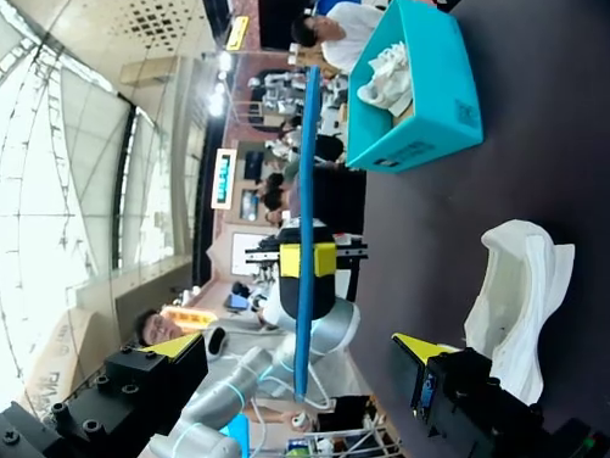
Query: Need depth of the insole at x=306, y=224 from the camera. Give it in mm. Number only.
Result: 174
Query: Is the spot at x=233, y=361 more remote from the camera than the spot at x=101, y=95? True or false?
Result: false
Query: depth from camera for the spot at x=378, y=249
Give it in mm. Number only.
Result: 772
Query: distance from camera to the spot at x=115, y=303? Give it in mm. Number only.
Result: 4343
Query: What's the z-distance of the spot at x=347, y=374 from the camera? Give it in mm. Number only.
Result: 935
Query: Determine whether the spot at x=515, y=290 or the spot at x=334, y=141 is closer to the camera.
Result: spot at x=515, y=290
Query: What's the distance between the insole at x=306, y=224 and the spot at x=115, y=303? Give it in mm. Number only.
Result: 6122
